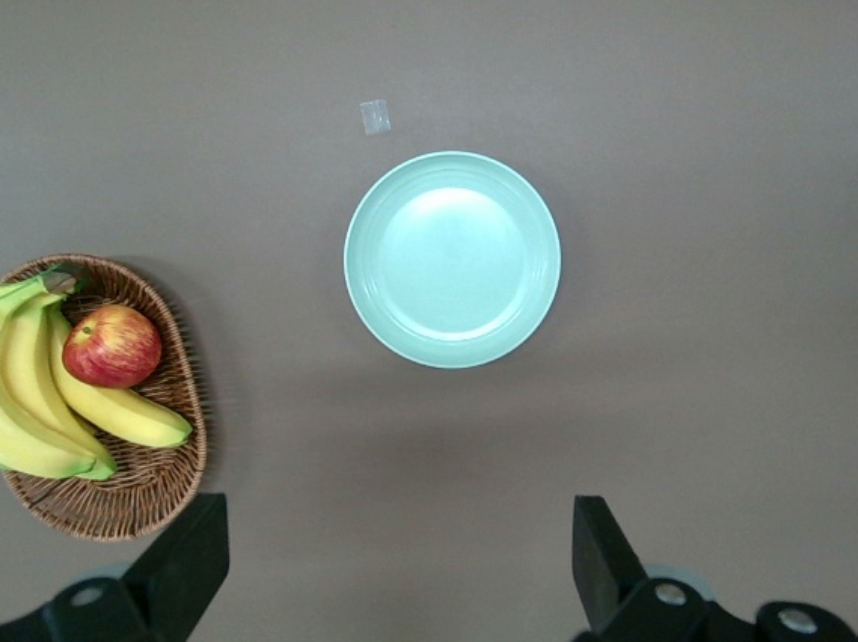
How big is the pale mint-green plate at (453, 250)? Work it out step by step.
Real size ~ 19.7 cm
Opposite edges: (344, 259), (560, 259)
Size in pixels = 560 - 344 = 216 px
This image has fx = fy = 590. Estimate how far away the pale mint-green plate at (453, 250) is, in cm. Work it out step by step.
Distance from the camera = focal length * real size / size in pixels = 590 * 19.7 / 216 = 53.8 cm
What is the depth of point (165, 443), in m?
0.545
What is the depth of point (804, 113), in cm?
53.2
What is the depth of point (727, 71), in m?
0.531
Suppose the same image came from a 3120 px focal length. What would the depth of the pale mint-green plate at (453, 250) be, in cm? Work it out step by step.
Distance from the camera = focal length * real size / size in pixels = 3120 * 19.7 / 216 = 284.6 cm
